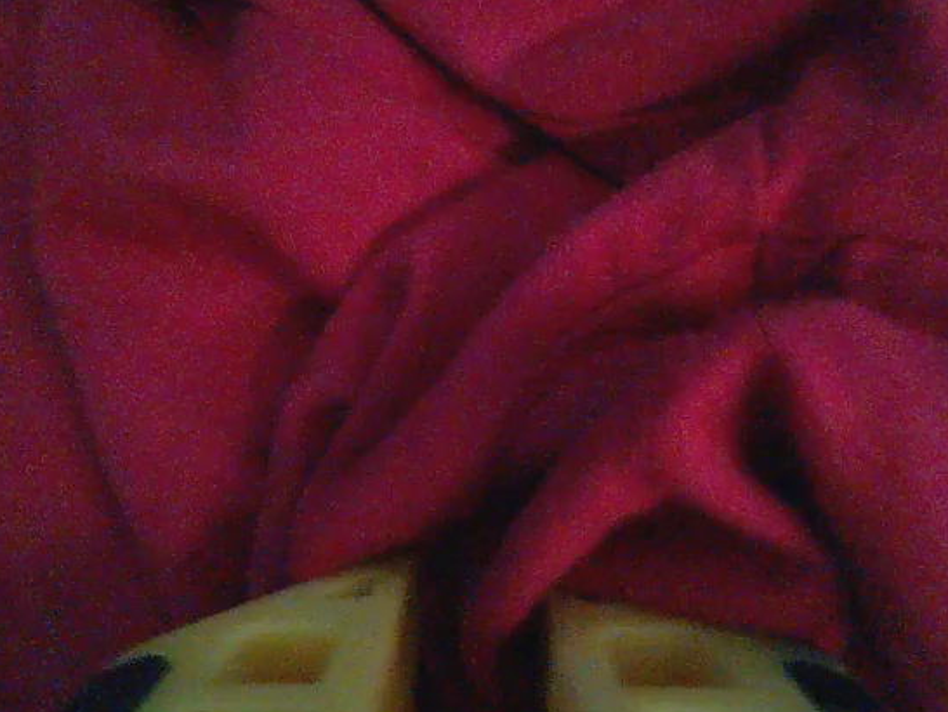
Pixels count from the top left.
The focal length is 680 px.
The remaining forward travel before the fingers are even with the t-shirt located at (429, 190) is 3 centimeters.
In the tool frame, the up-or-down offset from the tool line to the t-shirt located at (429, 190) is 5 centimeters up.
